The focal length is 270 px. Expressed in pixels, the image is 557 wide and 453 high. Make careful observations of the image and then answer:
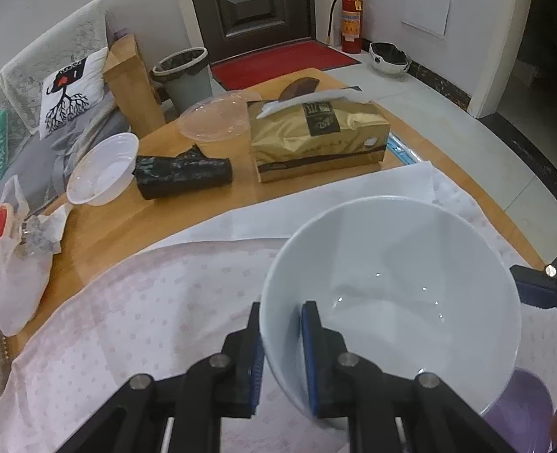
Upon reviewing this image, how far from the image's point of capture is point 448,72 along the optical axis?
3.584 feet

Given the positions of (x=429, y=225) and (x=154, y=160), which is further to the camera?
(x=154, y=160)

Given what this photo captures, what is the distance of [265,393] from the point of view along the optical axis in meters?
0.194

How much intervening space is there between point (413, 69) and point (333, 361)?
178.8 cm

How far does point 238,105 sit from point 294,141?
0.207 m

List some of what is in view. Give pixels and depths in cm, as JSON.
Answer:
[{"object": "pink cloth", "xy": [148, 319], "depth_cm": 23.9}, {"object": "white bowl", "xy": [390, 299], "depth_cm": 14.5}]

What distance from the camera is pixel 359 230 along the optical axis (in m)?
0.136

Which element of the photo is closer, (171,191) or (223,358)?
(223,358)

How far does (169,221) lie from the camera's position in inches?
12.01

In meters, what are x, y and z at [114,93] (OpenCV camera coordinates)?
(-0.520, -0.429, 0.645)

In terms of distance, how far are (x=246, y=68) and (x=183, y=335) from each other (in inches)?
67.22

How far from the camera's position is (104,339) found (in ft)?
0.751

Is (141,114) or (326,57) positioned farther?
(326,57)

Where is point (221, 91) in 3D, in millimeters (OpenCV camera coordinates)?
(-325, -769, 1351)

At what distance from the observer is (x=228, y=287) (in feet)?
0.819

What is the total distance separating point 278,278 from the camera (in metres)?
0.112

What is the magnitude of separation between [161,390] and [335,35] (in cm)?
210.0

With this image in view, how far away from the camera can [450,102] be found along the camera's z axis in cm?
117.1
